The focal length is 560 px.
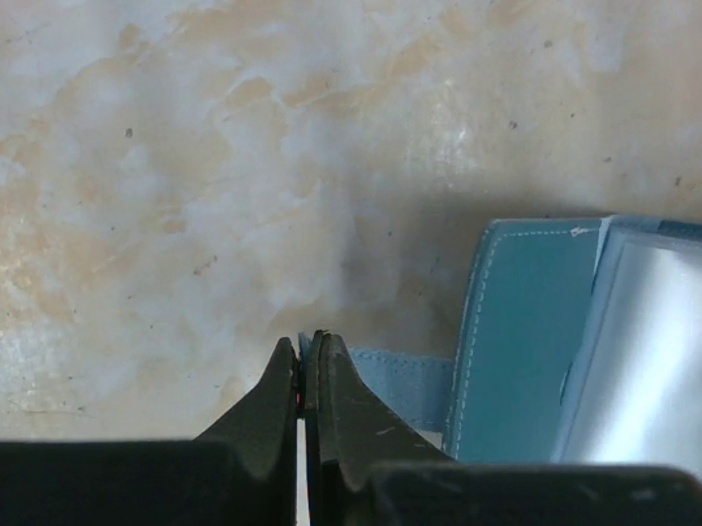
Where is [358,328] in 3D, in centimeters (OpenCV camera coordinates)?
(0.2, 2.2, 18.8)

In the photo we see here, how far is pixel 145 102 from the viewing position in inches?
6.19

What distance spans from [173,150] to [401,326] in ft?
0.302

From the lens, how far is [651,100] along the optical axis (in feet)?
0.622

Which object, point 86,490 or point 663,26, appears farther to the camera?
point 663,26

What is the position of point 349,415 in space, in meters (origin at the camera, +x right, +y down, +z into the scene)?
(0.000, 0.025, 0.092)

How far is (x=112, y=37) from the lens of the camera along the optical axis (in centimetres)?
15.2

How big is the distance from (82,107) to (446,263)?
12.0 centimetres

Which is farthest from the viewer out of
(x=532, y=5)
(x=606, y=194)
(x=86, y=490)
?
(x=606, y=194)

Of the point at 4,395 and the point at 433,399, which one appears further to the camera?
the point at 433,399

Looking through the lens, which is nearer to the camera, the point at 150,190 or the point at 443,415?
the point at 150,190

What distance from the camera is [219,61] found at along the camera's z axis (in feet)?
0.522

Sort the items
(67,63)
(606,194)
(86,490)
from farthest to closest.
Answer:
(606,194) > (67,63) > (86,490)

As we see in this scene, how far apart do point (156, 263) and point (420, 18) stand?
0.107 metres

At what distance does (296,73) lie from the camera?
0.539 feet

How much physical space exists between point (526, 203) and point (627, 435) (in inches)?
3.45

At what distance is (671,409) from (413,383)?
0.087m

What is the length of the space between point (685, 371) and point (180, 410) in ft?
0.548

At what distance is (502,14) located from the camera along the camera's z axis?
0.567 feet

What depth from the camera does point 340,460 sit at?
0.237 feet

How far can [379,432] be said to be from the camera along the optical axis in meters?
0.086

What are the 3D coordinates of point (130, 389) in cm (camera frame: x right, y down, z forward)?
(-7.1, 4.1, 17.6)

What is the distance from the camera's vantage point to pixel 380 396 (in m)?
0.194
